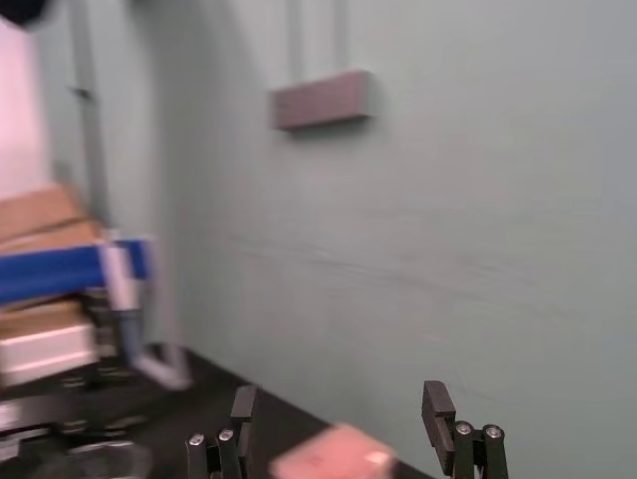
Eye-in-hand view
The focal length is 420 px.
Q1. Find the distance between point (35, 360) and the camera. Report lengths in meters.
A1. approximately 1.651 m

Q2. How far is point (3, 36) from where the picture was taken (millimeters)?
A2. approximately 2312 mm

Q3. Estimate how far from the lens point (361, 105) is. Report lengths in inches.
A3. approximately 32.1 in

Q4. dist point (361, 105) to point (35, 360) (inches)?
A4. approximately 65.1 in

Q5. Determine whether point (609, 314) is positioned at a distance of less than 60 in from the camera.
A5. yes

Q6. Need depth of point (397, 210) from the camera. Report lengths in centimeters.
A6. approximately 83.4 cm

